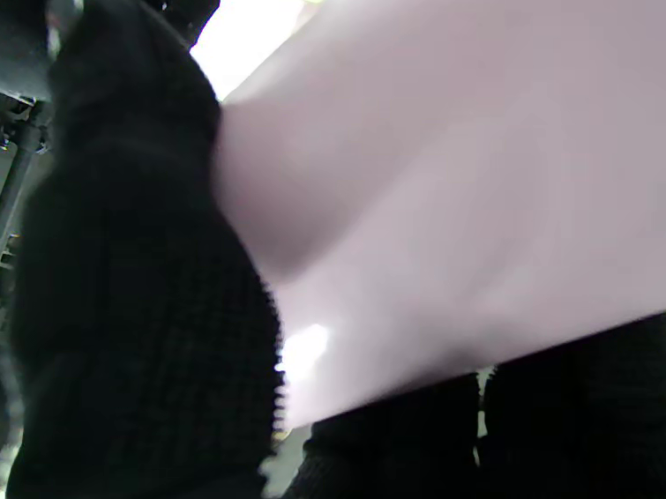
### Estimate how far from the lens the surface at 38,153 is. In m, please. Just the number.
1.101

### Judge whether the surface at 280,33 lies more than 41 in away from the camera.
No.

